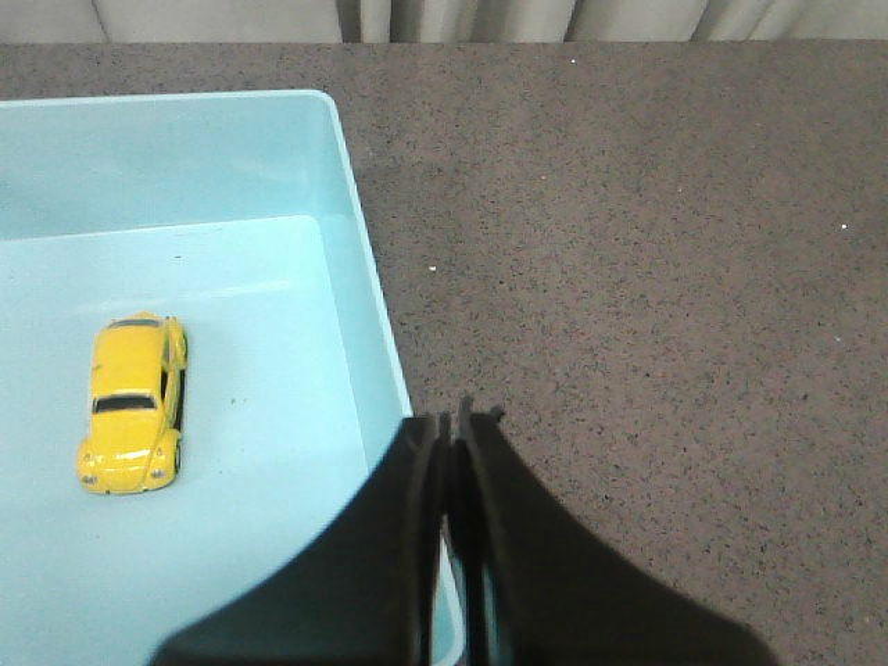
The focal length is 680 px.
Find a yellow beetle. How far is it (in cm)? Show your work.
Position in the image: (128, 454)
Edge pixels: (126, 492), (137, 313)
Size in pixels = sqrt((137 - 126)^2 + (492 - 313)^2) = 179 px
Physical size ≈ 9.6 cm
Depth = focal length * physical size / size in pixels = 680 * 9.6 / 179 = 36.5 cm
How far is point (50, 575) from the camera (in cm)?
32.8
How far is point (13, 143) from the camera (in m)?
0.379
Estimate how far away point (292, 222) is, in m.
0.474
